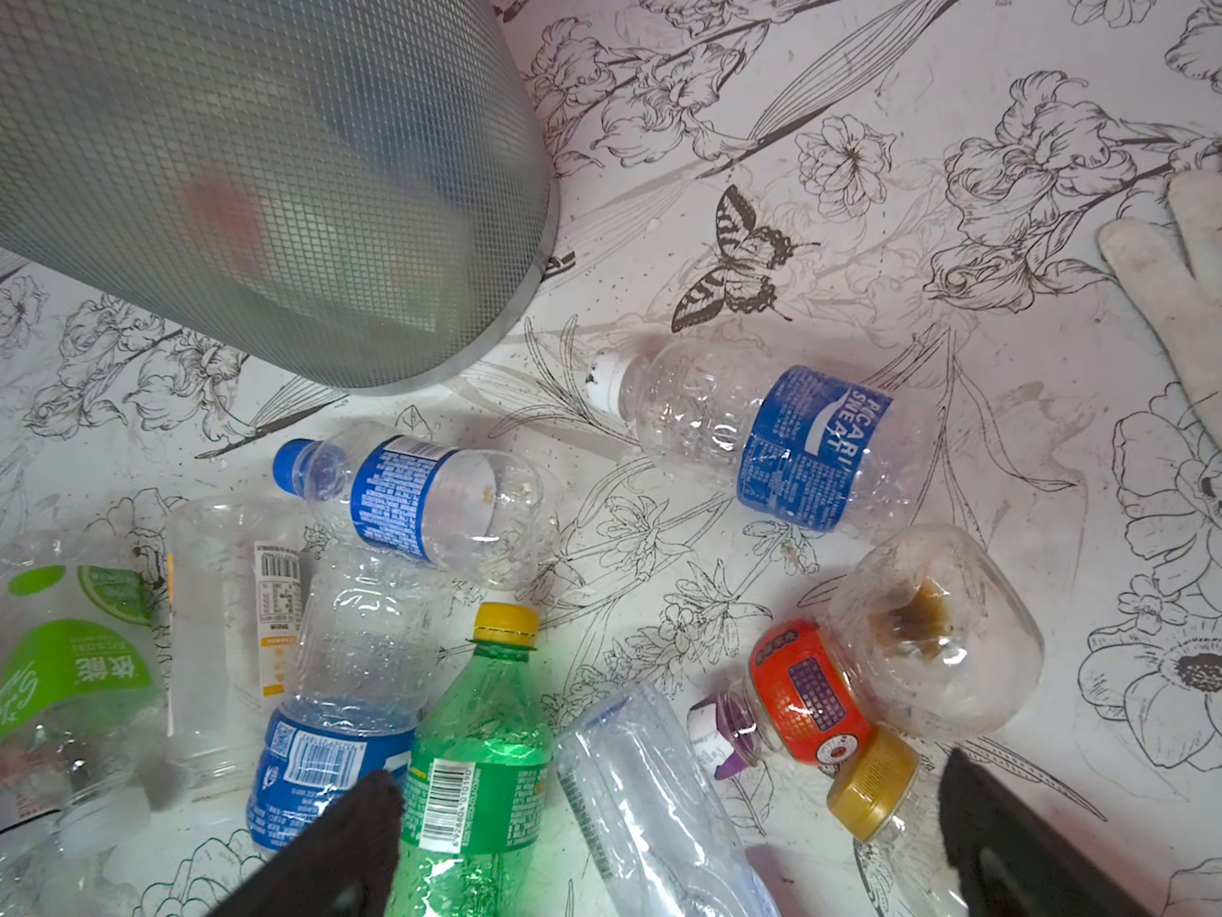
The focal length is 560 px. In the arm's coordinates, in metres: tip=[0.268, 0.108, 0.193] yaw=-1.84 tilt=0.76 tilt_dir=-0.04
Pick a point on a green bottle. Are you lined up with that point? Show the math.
Green bottle: at (476, 774)
Where the gripper would land if lowered straight down: (750, 712)
Offset right in the image ≈ -0.111 m
Offset up in the image ≈ -0.022 m
Image right, in the arm's axes = (cos(yaw), sin(yaw)) = (cos(-1.84), sin(-1.84)) = (-0.266, -0.964)
Image up, in the arm's axes = (-sin(yaw), cos(yaw)) = (0.964, -0.266)
Move = offset right × image right + offset up × image up = -0.111 × (-0.266, -0.964) + (-0.022) × (0.964, -0.266) = (0.008, 0.113) m
Target = tip + move = (0.268, 0.108) + (0.008, 0.113) = (0.276, 0.221) m
Distance to move = √(0.008² + 0.113²) = 0.113 m
Lined up (within 0.02 m)? 0.113 ≥ 0.02, so no
